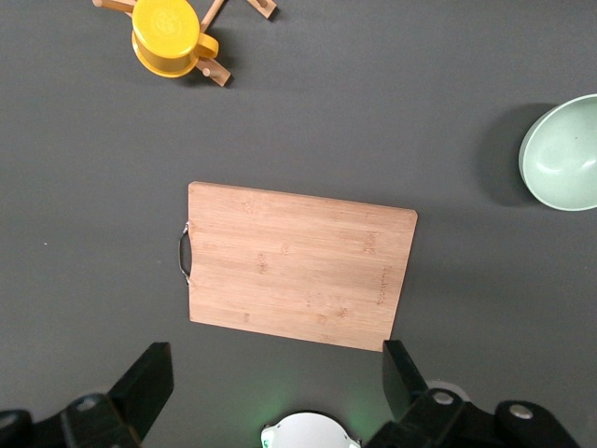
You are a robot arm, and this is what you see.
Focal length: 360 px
How far from the tips of my gripper is the board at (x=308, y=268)? No need to be exact.
Answer:
15 inches.
